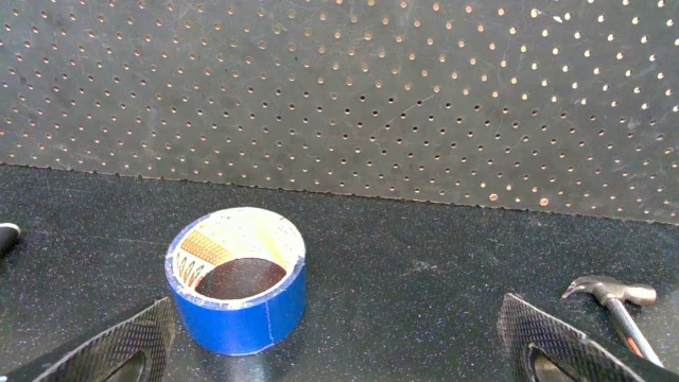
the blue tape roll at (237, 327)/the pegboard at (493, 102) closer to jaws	The blue tape roll.
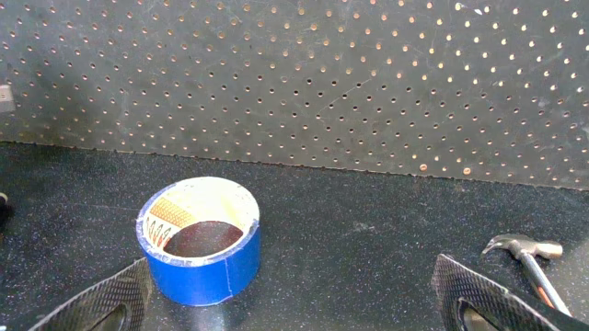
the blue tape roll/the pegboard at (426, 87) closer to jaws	The blue tape roll.
